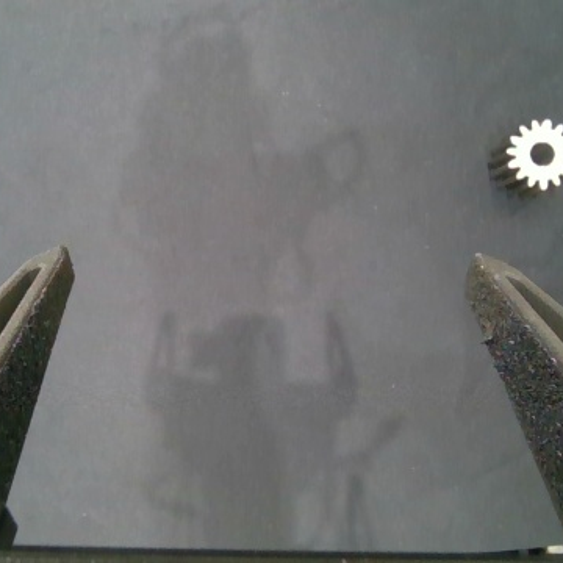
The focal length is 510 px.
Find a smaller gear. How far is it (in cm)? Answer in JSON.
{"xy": [534, 161], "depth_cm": 31.6}
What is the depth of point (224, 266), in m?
0.34
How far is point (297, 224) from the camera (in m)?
0.34
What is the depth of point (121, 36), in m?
0.34
